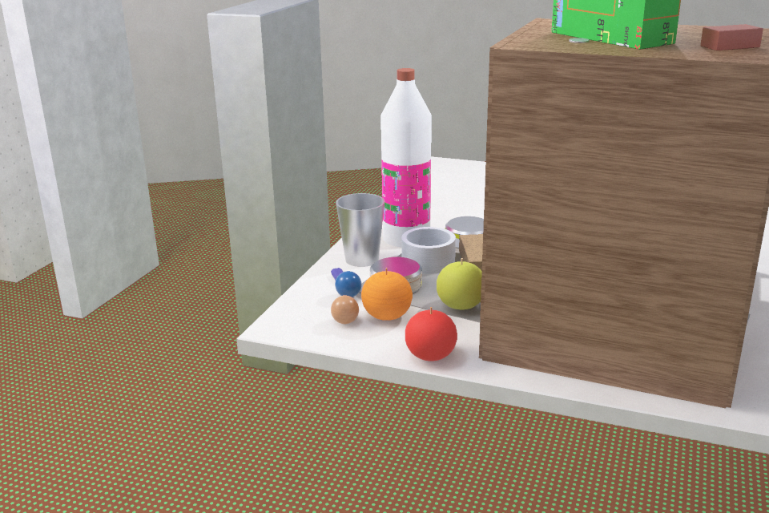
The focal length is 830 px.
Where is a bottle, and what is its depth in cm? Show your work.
Position in the image: (405, 159)
Opposite edges: (405, 68), (405, 231)
Apparent size = 231 - 68 = 163 px
Real size ~ 28.5 cm
Depth = focal length * real size / apparent size = 830 * 28.5 / 163 = 145.1 cm
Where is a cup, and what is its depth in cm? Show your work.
Position in the image: (360, 227)
Opposite edges: (360, 193), (360, 266)
Apparent size = 266 - 193 = 73 px
Real size ~ 13.0 cm
Depth = focal length * real size / apparent size = 830 * 13.0 / 73 = 147.8 cm
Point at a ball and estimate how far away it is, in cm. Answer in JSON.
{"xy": [344, 309], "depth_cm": 122.0}
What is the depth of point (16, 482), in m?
2.228
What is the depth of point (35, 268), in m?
3.434
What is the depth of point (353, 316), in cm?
122.7
